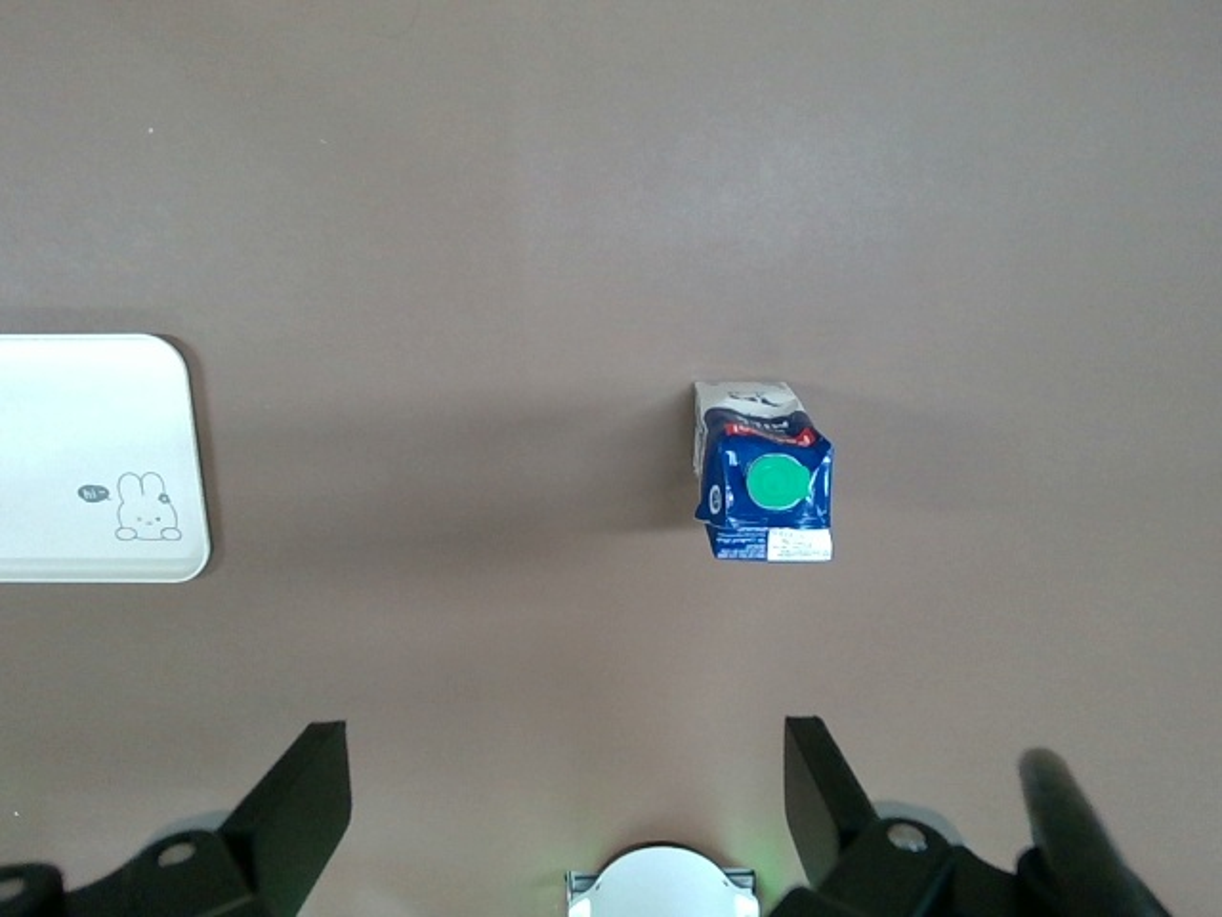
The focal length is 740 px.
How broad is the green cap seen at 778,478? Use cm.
About 3.5 cm, judging by the image.
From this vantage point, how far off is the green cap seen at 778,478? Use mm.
It's 422 mm away.
